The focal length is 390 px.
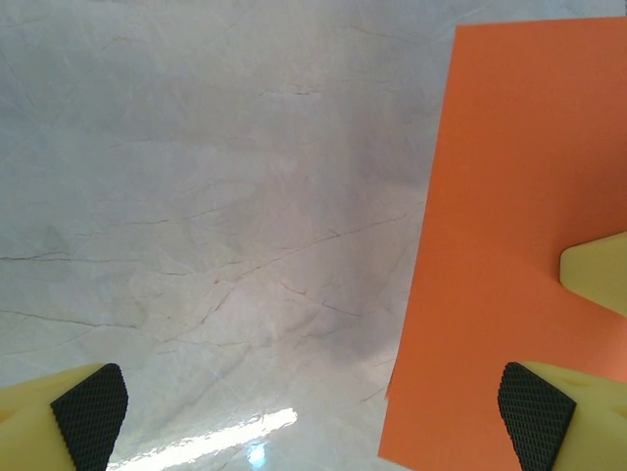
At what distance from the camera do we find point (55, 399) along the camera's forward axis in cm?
7.0

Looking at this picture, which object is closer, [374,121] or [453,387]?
[453,387]

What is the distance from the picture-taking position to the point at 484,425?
168 mm

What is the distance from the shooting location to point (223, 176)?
7.10 inches

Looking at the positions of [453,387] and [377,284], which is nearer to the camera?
[453,387]

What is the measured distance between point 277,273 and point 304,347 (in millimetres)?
43

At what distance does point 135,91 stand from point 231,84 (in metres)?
0.04

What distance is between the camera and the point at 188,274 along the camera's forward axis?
6.65 inches

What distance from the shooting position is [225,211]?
0.18m

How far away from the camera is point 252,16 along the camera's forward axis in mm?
193

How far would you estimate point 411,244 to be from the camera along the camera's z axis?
0.26 m

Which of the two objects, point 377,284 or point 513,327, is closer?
point 513,327

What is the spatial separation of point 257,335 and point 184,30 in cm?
14.4

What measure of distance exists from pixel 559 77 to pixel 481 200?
0.06 meters

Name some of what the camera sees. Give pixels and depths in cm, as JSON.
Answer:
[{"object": "paper", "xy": [509, 226], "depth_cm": 16.9}]

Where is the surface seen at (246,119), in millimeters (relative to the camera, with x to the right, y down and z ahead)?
(-30, -58, 189)

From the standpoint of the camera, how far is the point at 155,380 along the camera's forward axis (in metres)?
0.16

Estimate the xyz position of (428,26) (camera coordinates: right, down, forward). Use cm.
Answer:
(8.8, -15.4, 27.9)
